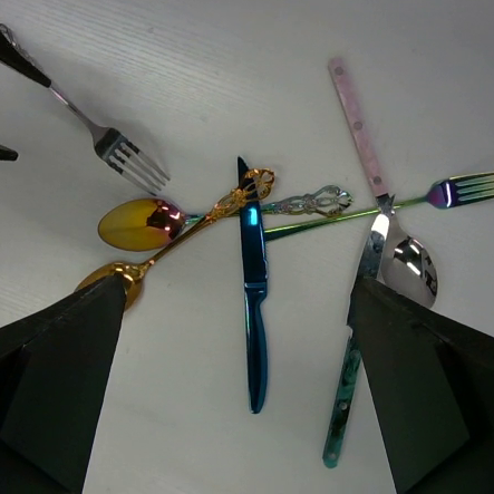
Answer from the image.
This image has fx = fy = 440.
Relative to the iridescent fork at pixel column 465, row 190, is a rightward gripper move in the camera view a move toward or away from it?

toward

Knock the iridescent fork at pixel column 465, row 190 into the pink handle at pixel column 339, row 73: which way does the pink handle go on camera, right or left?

left

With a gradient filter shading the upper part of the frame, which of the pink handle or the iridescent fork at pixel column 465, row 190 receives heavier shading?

the pink handle

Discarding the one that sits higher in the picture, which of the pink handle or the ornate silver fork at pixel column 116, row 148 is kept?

the ornate silver fork

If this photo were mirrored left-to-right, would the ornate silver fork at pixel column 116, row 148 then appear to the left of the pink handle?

no

